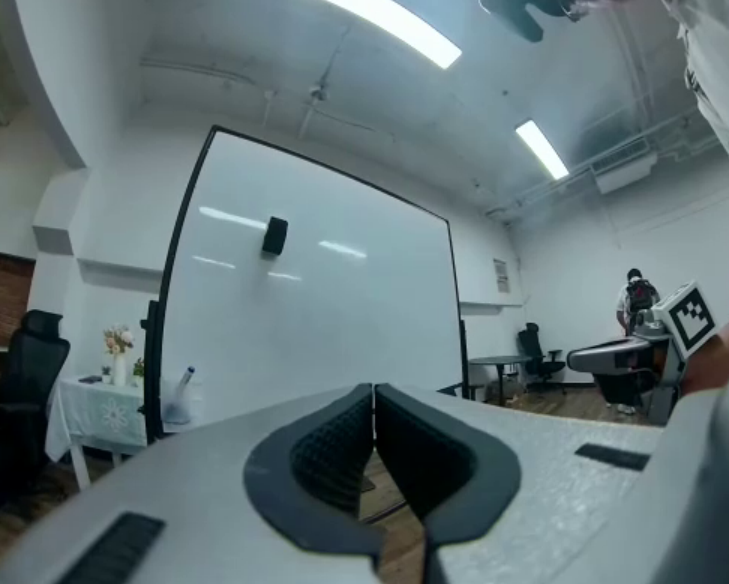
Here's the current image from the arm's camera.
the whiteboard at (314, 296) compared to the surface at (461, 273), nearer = The whiteboard at (314, 296).
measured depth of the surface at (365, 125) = 6.8 feet.
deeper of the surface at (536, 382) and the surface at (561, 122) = The surface at (536, 382).
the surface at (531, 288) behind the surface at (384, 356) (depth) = 9.5 feet.
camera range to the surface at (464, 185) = 10.0 feet.
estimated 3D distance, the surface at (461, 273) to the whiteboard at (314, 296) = 8.9 feet.
